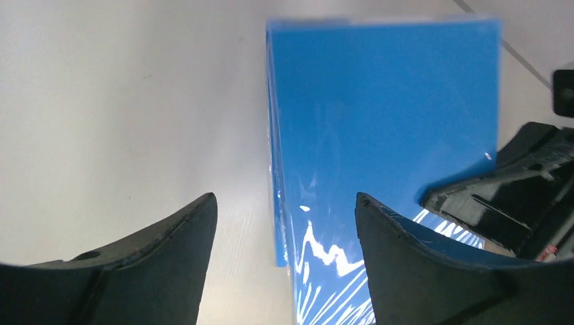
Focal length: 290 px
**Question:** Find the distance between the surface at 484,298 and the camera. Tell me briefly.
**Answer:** About 5 centimeters.

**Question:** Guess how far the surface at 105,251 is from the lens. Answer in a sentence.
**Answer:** That's 8 centimeters.

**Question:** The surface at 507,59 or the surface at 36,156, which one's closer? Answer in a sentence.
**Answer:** The surface at 36,156 is the nearer one.

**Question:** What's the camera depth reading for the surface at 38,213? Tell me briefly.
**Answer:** 27 centimeters, roughly.

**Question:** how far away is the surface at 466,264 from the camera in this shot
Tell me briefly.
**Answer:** Roughly 6 centimeters.

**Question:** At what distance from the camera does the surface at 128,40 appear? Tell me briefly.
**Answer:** Roughly 30 centimeters.

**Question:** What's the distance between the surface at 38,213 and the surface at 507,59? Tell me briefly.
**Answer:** Close to 82 centimeters.

